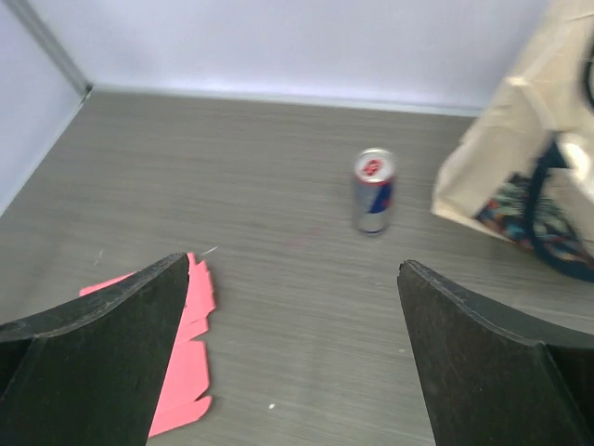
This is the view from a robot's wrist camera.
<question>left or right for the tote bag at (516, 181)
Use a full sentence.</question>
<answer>Measured against the claw, the tote bag at (516, 181) lies right.</answer>
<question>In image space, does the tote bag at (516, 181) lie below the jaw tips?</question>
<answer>No.</answer>
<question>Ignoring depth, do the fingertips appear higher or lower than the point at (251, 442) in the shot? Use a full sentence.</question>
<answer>In the shot, the fingertips appear higher than the point at (251, 442).</answer>
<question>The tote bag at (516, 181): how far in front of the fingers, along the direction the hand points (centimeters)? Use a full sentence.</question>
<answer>The tote bag at (516, 181) lies ahead of the gripper tips, along the gripper axis, by 20.5 centimeters.</answer>
